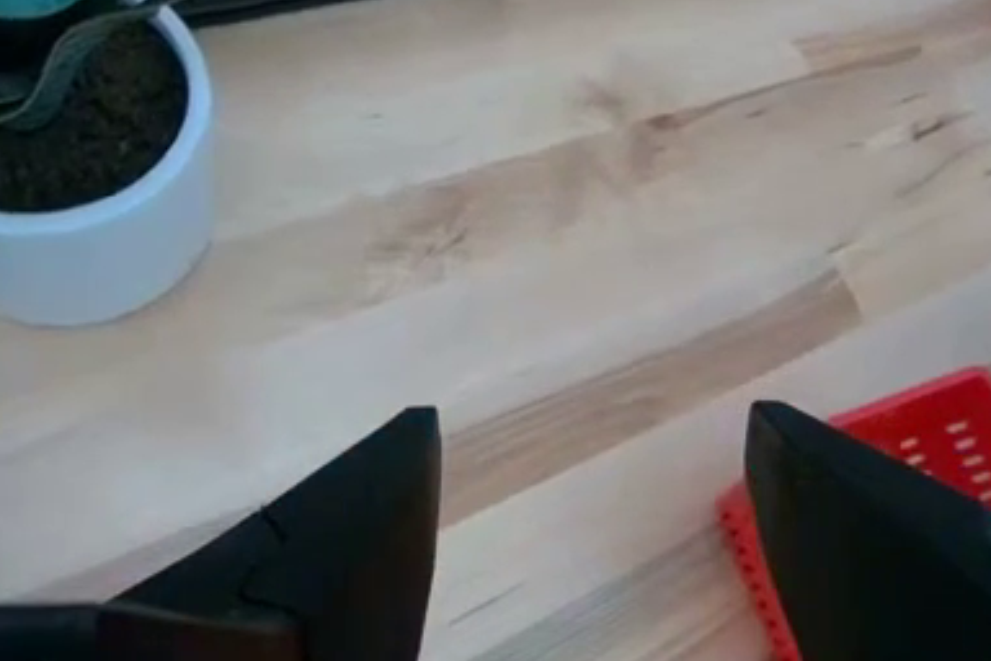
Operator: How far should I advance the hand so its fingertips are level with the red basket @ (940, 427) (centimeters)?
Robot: 20.4 centimetres
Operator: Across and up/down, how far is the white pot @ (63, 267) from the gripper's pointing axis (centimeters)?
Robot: Left 14.5 centimetres and down 2.0 centimetres
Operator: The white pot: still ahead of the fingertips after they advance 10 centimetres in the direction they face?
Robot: Yes
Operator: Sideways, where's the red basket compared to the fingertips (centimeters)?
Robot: Right 16.2 centimetres
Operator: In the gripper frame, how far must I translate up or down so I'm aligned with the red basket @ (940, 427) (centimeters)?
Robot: Down 10.9 centimetres
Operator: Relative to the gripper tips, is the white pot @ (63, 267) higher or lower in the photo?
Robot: Higher
